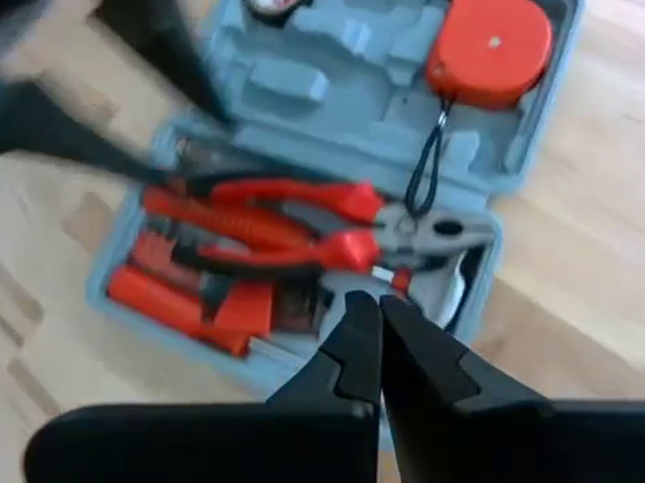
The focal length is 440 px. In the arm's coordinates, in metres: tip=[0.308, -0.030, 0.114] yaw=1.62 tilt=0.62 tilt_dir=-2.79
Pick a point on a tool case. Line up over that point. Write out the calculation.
Tool case: at (324, 87)
Spot straight below the gripper: (412, 331)
Offset right in the image ≈ -0.045 m
Offset up in the image ≈ 0.140 m
Image right, in the arm's axes = (cos(yaw), sin(yaw)) = (cos(1.62), sin(1.62)) = (-0.049, 0.999)
Image up, in the arm's axes = (-sin(yaw), cos(yaw)) = (-0.999, -0.049)
Move = offset right × image right + offset up × image up = -0.045 × (-0.049, 0.999) + 0.140 × (-0.999, -0.049) = (-0.138, -0.052) m
New position = tip + move = (0.308, -0.030) + (-0.138, -0.052) = (0.170, -0.082) m
Length of the move = √((-0.138)² + (-0.052)²) = 0.147 m
Lined up before the move (within 0.02 m)? 0.147 ≥ 0.02, so no
